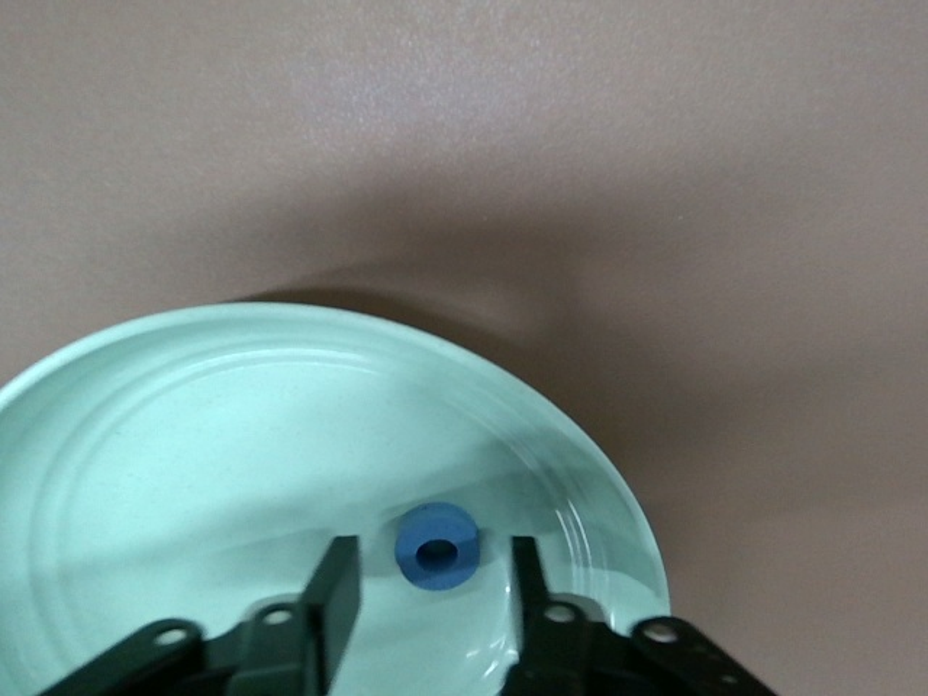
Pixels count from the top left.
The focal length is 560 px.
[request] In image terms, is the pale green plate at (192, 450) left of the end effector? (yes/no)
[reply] Yes
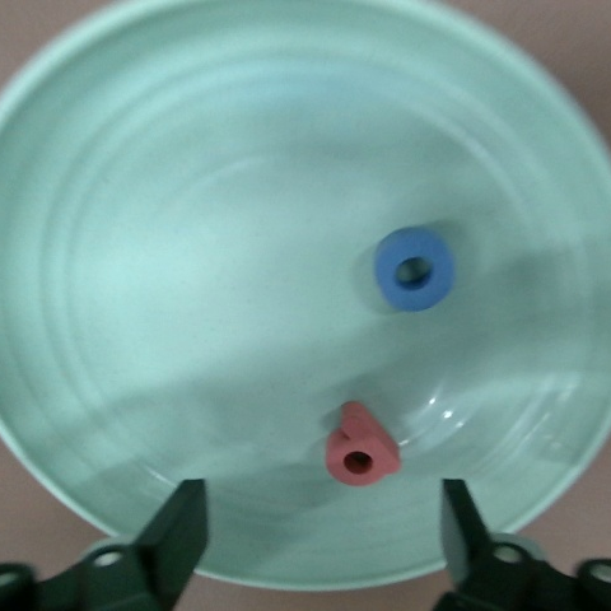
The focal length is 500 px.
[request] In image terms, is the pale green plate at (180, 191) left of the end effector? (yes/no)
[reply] Yes
